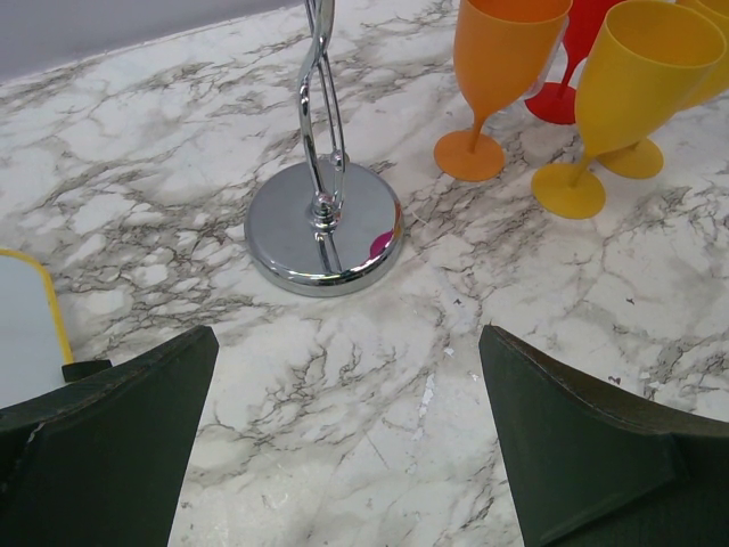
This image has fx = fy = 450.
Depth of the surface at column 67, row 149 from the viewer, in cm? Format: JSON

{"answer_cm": 46.9}

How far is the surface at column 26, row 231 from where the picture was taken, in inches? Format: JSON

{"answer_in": 16.2}

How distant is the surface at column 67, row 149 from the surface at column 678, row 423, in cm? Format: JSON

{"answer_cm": 56.6}

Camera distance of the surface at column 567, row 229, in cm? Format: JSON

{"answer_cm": 42.9}

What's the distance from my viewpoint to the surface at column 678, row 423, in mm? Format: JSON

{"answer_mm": 69}

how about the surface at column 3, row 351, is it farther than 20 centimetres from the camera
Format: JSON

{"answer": true}

